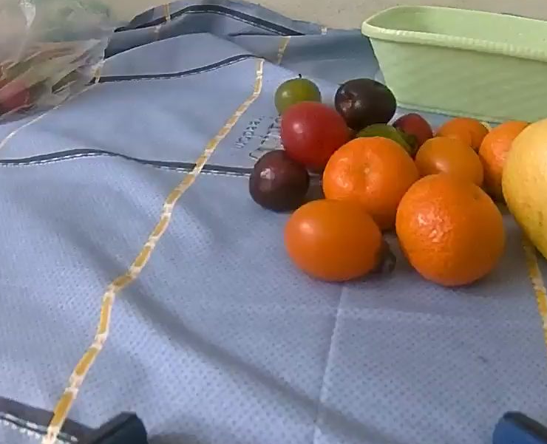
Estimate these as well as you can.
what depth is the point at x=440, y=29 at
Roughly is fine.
45 centimeters
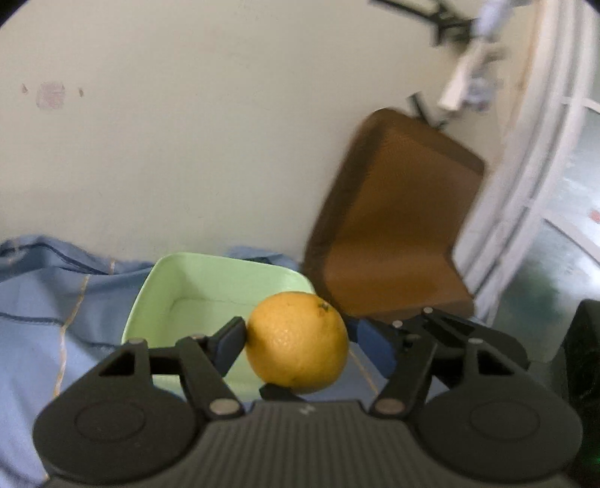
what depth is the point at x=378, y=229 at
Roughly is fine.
42 centimeters
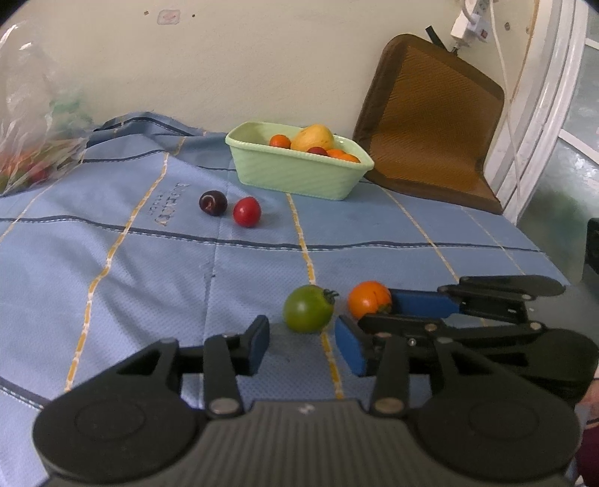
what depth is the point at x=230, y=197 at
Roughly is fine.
28 centimeters
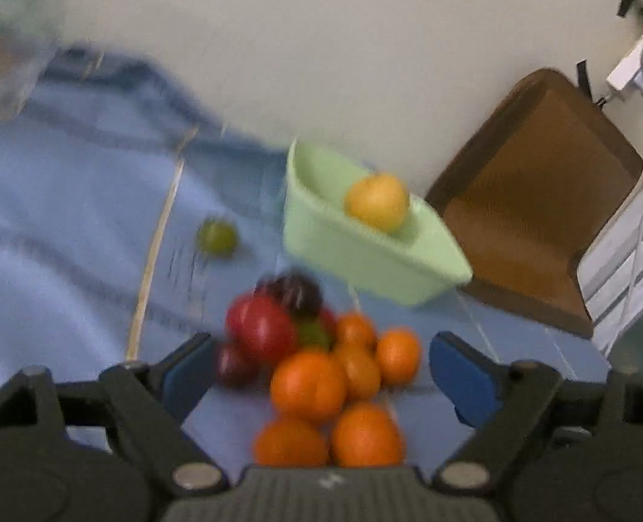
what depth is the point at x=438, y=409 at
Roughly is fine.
30 centimeters
